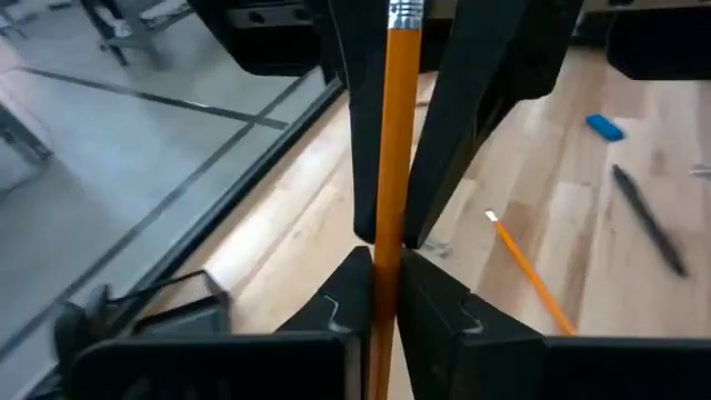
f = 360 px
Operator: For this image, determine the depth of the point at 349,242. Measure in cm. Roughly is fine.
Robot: 42
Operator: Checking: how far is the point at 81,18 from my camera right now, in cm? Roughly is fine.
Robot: 460
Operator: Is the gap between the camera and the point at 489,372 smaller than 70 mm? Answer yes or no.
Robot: Yes.
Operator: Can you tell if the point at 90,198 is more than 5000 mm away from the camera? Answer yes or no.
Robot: No.
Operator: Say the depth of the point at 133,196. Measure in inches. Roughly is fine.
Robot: 80
